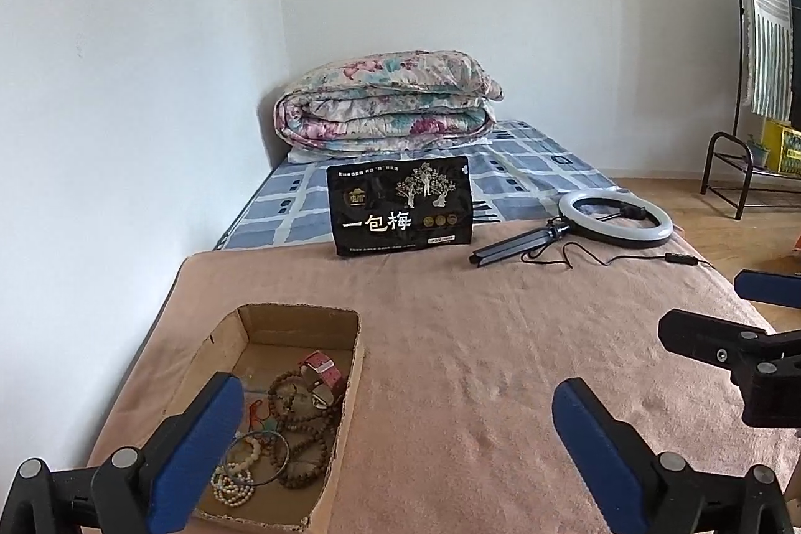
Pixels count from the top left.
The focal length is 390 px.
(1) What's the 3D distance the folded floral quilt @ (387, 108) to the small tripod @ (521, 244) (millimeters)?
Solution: 764 millimeters
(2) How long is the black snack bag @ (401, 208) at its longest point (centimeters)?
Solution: 24 centimeters
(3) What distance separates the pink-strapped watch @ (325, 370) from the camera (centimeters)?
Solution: 35 centimeters
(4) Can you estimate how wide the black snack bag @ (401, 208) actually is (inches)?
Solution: 6 inches
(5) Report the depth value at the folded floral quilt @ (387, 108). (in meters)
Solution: 1.16 meters
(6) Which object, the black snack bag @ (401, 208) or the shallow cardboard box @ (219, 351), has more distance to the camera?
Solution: The black snack bag
